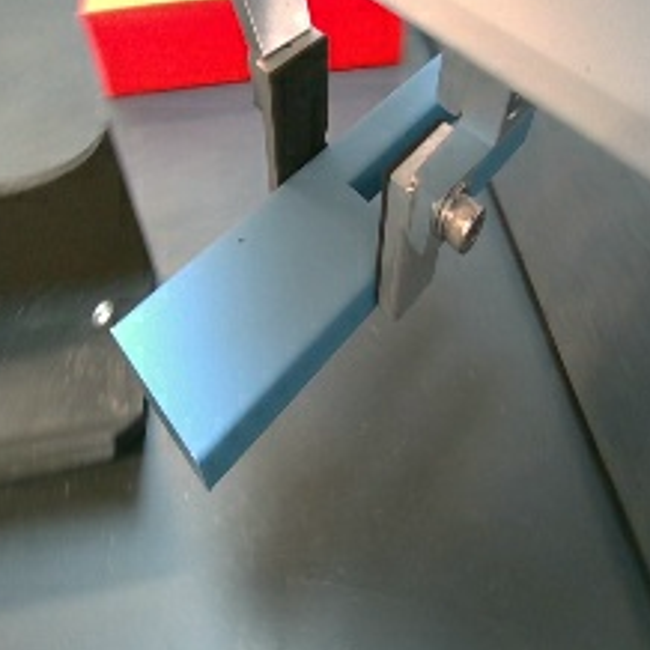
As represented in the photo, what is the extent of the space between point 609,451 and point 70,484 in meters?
0.241

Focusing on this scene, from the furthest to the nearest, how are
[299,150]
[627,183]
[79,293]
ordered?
[79,293] > [627,183] > [299,150]

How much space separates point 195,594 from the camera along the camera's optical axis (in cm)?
18.8

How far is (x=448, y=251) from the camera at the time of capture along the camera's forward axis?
274mm

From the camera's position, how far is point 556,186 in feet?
0.831

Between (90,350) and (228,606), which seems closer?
(228,606)

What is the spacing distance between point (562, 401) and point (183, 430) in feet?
0.615

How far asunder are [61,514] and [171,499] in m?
0.049

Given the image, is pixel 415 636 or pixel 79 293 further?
pixel 79 293

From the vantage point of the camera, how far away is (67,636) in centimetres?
18.2

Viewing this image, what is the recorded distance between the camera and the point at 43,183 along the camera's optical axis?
217mm

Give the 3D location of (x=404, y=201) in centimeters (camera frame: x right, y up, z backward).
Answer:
(2.0, 2.3, -11.5)

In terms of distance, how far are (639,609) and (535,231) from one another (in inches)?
5.69

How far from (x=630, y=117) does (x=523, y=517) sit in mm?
171

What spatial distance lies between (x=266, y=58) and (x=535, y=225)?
0.181m

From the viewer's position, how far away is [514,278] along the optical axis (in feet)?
0.864

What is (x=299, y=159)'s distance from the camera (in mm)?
160

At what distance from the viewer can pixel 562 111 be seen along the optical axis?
0.214ft

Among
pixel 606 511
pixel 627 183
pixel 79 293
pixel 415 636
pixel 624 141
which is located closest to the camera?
pixel 624 141

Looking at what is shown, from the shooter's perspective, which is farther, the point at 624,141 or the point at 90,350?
the point at 90,350

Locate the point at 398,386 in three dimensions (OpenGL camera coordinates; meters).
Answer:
(0.036, -0.023, -0.232)

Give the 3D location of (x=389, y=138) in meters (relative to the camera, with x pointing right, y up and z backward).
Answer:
(0.023, 0.051, -0.168)

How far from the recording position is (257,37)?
135 millimetres
